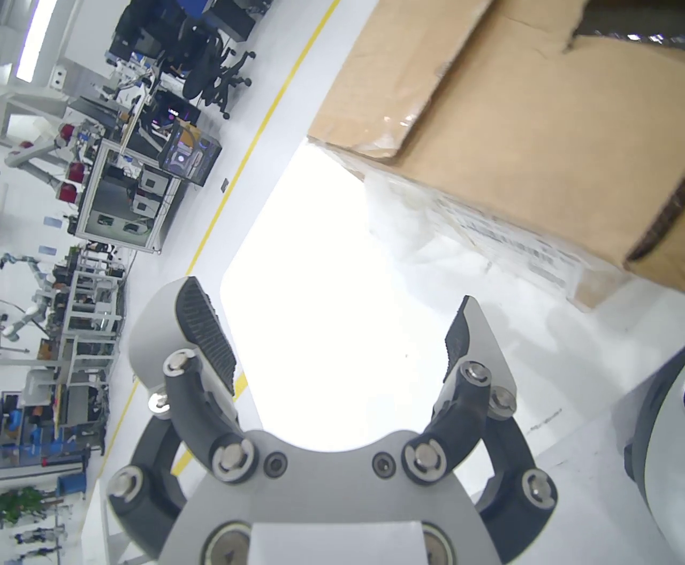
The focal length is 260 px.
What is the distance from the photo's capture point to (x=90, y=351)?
377.6cm

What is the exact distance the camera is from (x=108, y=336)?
12.432 ft

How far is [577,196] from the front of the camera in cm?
9.6

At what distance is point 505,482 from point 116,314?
16.519 ft

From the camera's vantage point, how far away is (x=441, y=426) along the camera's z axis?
0.069 m

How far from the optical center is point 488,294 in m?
0.255

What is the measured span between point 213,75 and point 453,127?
3.153 meters

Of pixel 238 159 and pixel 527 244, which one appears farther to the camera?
pixel 238 159

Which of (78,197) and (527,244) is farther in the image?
(78,197)

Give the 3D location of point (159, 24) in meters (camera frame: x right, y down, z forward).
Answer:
(-1.598, -2.396, 2.100)

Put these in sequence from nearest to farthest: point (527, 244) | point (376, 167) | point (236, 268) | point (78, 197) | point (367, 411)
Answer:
point (527, 244)
point (376, 167)
point (367, 411)
point (236, 268)
point (78, 197)

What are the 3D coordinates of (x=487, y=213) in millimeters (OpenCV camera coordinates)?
(76, -35, 124)

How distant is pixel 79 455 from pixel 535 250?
6.406 meters

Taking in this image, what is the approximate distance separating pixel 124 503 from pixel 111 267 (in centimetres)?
581.7

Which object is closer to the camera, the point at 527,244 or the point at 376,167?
the point at 527,244

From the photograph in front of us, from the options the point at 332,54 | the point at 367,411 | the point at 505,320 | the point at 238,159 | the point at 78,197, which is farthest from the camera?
the point at 78,197

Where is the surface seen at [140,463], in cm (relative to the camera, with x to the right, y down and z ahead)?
(-5.7, 5.3, 7.0)

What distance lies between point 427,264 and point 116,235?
12.111 ft

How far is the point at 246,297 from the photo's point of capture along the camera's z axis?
1.815ft

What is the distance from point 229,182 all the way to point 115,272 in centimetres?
367.2

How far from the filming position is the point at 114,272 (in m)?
4.309

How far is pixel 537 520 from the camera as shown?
0.060m

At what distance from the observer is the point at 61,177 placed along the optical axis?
2766mm
